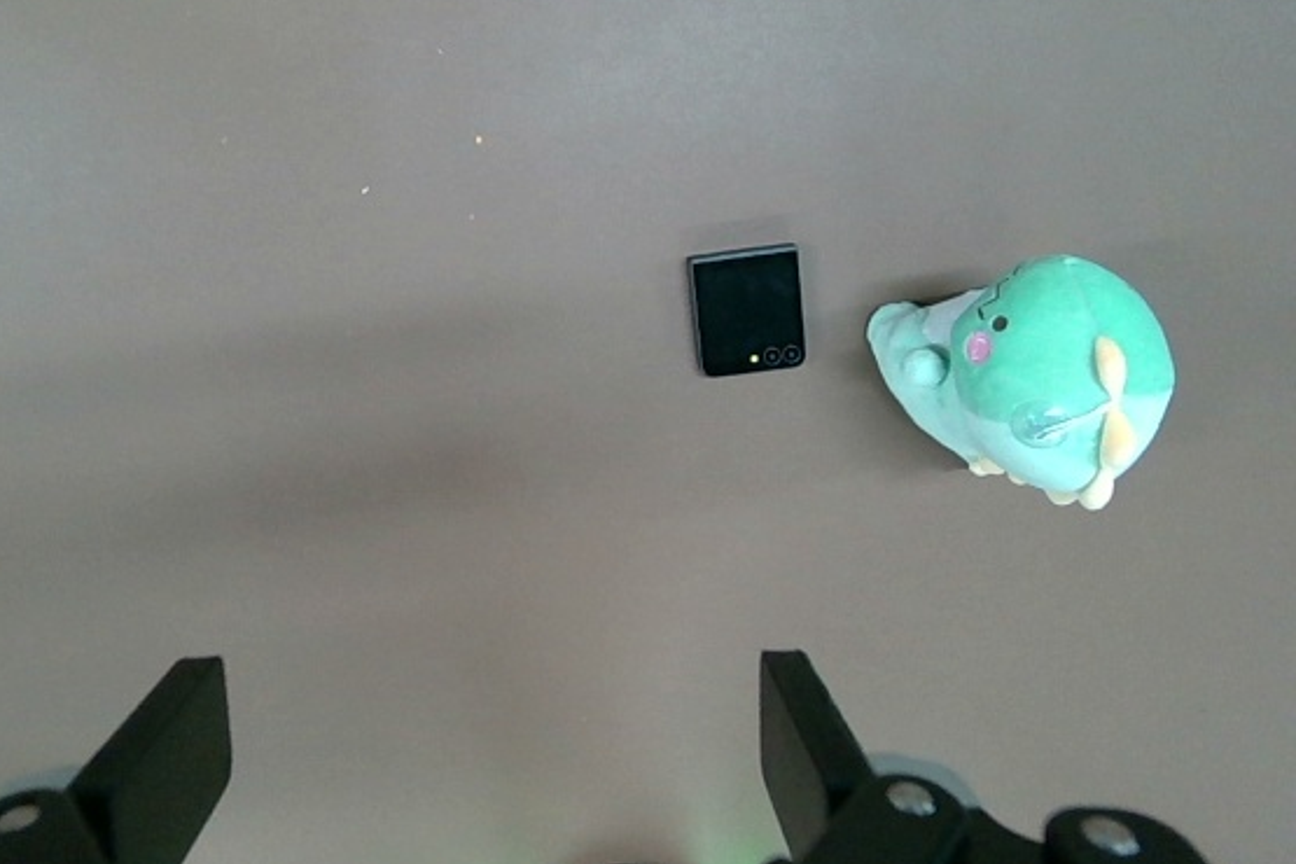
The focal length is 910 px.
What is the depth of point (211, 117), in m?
0.59
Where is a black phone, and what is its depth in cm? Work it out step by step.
Position in the image: (743, 290)
Edge pixels: (741, 251), (754, 371)
Apparent span = sqrt((754 - 741)^2 + (371 - 251)^2) = 121 px
Real span ≈ 8.3 cm
Depth = focal length * real span / apparent span = 910 * 8.3 / 121 = 62.4 cm
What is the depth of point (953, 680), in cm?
66.4
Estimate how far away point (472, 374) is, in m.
0.62
